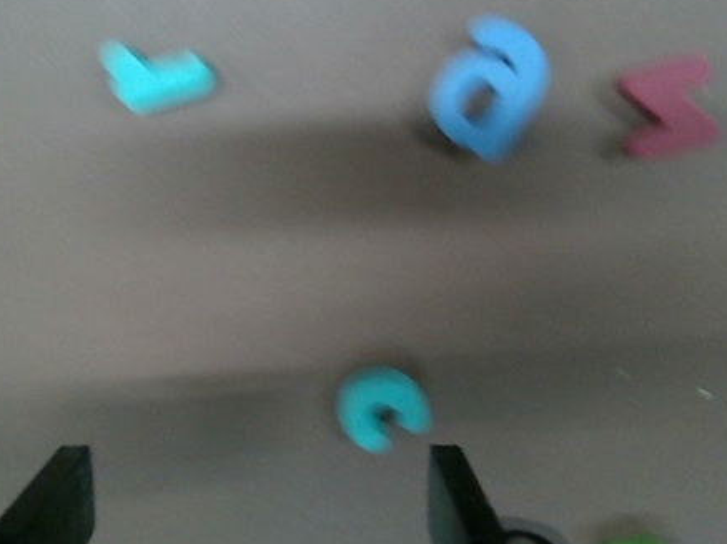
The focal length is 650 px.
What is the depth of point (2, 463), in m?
0.211
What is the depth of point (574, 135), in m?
0.177
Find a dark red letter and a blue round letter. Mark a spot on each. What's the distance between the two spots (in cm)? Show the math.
Dark red letter: at (669, 107), depth ≈ 16.7 cm
Blue round letter: at (491, 85), depth ≈ 16.9 cm
Difference in the image plane ≈ 4.7 cm
Depth difference = 16.9 - 16.7 = 0.2 cm
Total distance = √(difference in the image plane² + depth difference²) = √(4.7² + 0.2²) = 4.7 cm
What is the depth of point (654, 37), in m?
0.170
